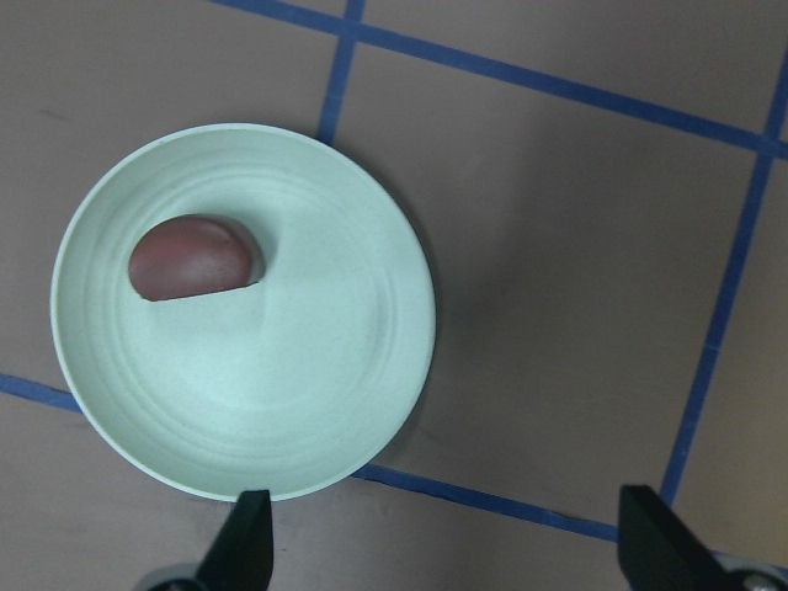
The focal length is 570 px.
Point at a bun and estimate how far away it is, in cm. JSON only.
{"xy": [193, 256], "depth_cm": 27.8}
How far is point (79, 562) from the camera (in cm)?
33.4
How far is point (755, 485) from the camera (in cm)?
33.7
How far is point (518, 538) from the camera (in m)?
0.34
